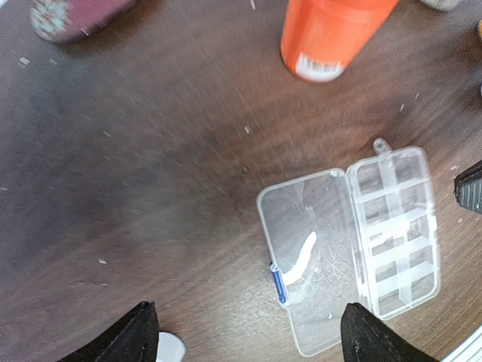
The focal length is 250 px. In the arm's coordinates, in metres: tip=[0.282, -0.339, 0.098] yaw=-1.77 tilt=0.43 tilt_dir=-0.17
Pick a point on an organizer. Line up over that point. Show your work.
Organizer: pixel (352, 235)
Where the gripper would land: (252, 261)
Offset right in the picture ≈ 0.077 m
Offset up in the picture ≈ 0.019 m
Picture right, in the arm's axes = (cos(yaw), sin(yaw)) = (cos(-1.77), sin(-1.77)) = (-0.198, -0.980)
Picture up, in the arm's axes = (-sin(yaw), cos(yaw)) = (0.980, -0.198)
Move = offset right * picture right + offset up * picture up = 0.077 * (-0.198, -0.980) + 0.019 * (0.980, -0.198) = (0.003, -0.079) m
Target = tip + move = (0.282, -0.339) + (0.003, -0.079) = (0.285, -0.418) m
Distance to move = sqrt(0.003^2 + (-0.079)^2) = 0.079 m
Lined up to begin with (within 0.02 m)? 0.079 >= 0.02, so no
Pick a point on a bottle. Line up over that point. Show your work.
Bottle: pixel (325, 32)
Where the gripper would land: (252, 261)
Offset right in the picture ≈ 0.038 m
Offset up in the picture ≈ 0.135 m
Picture right, in the arm's axes = (cos(yaw), sin(yaw)) = (cos(-1.77), sin(-1.77)) = (-0.198, -0.980)
Picture up, in the arm's axes = (-sin(yaw), cos(yaw)) = (0.980, -0.198)
Move = offset right * picture right + offset up * picture up = 0.038 * (-0.198, -0.980) + 0.135 * (0.980, -0.198) = (0.125, -0.064) m
Target = tip + move = (0.282, -0.339) + (0.125, -0.064) = (0.407, -0.403) m
Distance to move = sqrt(0.125^2 + (-0.064)^2) = 0.140 m
Lined up to begin with (within 0.02 m)? 0.140 >= 0.02, so no
